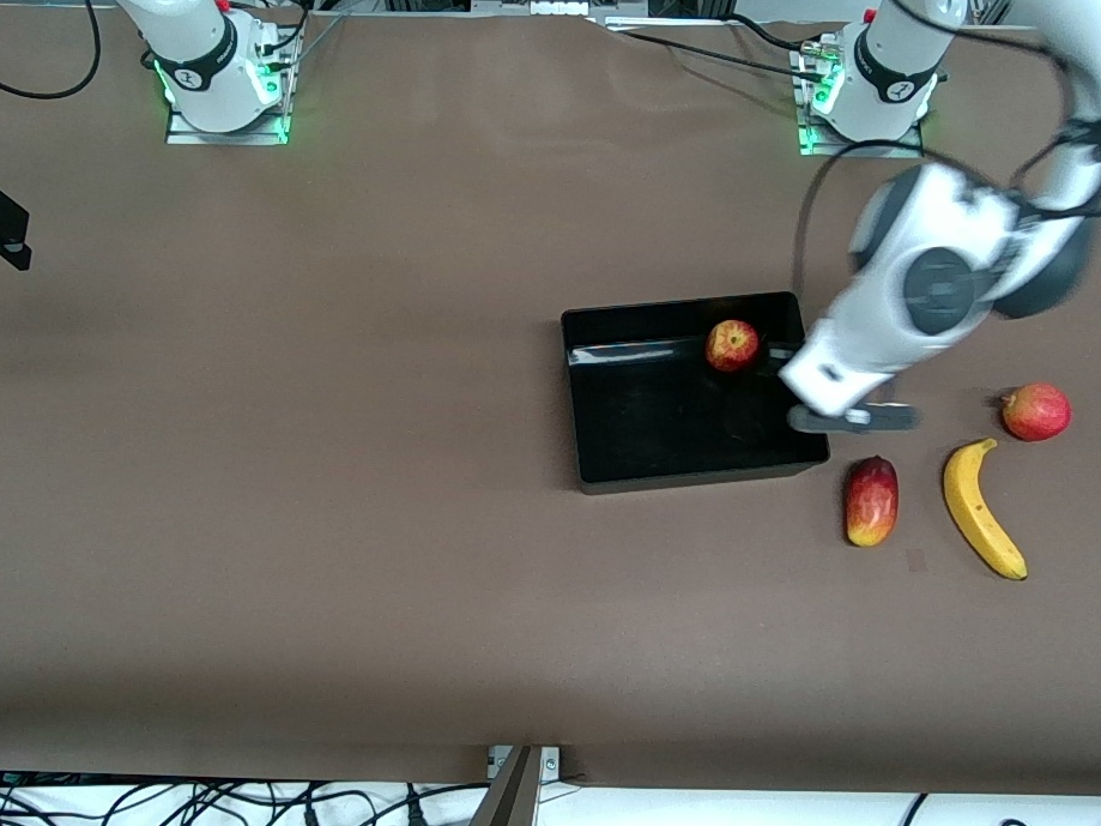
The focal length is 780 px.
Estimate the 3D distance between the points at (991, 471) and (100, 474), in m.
1.232
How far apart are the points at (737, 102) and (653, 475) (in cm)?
65.0
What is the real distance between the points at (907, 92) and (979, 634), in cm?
77.9
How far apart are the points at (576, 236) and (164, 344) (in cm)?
63.3
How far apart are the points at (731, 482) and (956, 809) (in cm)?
47.6
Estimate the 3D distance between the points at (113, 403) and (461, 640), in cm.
60.4
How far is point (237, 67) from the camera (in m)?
1.195
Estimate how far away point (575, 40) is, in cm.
129.9
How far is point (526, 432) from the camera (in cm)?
110.3
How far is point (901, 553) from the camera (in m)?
1.049
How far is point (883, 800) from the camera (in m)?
0.957
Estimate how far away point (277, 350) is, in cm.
114.3
